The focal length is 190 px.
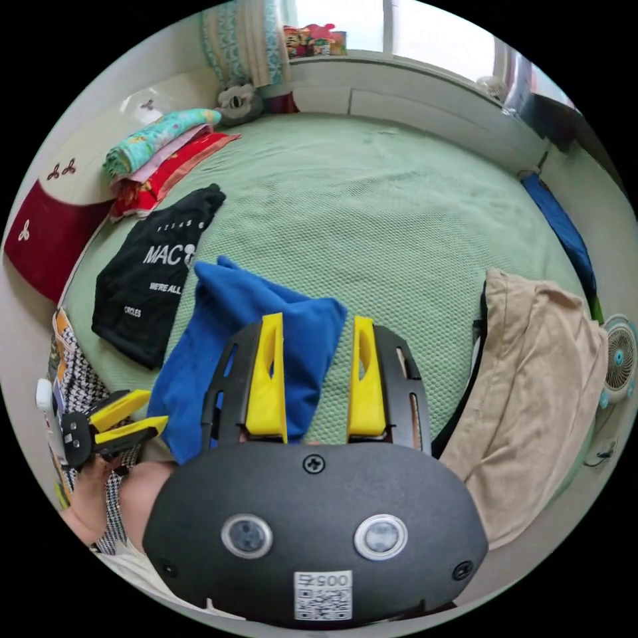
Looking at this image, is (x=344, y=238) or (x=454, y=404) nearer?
(x=454, y=404)

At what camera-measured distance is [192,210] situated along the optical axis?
293mm

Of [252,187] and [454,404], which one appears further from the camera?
[252,187]

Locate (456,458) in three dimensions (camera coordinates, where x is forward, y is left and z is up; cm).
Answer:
(13.0, -14.2, -14.0)

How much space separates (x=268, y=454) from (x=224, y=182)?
67.0 centimetres

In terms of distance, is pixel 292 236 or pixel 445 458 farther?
pixel 292 236

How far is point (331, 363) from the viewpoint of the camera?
238 mm

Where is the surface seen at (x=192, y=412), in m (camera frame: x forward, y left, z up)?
(0.211, 0.183, -0.128)

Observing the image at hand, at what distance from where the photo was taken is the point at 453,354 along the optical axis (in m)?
0.225

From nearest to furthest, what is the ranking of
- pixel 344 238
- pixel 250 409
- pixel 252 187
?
pixel 250 409 < pixel 344 238 < pixel 252 187

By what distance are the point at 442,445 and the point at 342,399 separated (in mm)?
146

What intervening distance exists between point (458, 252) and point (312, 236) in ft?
0.941

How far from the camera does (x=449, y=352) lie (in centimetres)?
22.7

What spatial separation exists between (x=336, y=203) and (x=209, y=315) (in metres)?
0.331

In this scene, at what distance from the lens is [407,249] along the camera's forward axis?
301mm

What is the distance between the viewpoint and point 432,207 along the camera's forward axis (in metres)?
0.343

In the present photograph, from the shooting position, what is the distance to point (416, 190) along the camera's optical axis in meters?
0.372

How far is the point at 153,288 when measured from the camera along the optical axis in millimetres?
272

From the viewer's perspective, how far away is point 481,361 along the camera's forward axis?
178 mm

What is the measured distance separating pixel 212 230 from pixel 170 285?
0.501 feet

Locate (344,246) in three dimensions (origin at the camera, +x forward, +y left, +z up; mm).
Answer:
(309, -43, 134)

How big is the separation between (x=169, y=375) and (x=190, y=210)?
0.329 m

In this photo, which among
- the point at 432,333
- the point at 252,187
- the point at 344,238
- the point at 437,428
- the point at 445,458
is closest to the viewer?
the point at 445,458
